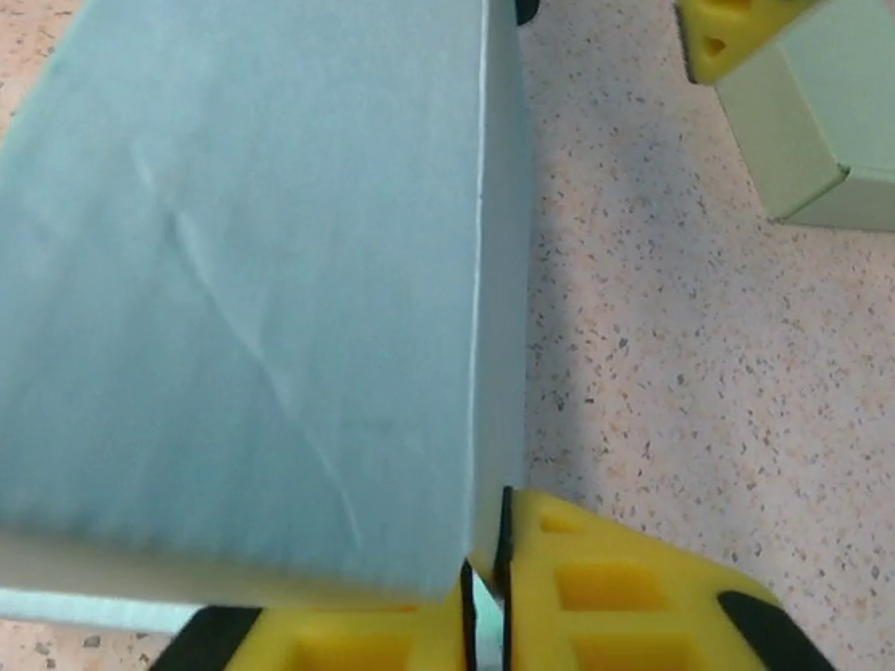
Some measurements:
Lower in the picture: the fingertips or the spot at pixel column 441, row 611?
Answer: The spot at pixel column 441, row 611 is lower in the picture.
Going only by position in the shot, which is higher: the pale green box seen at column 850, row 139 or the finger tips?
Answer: The pale green box seen at column 850, row 139 is higher in the shot.
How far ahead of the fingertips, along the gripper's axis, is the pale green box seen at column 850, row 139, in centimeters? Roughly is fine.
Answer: Still 22 centimeters.
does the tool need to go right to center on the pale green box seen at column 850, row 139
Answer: yep
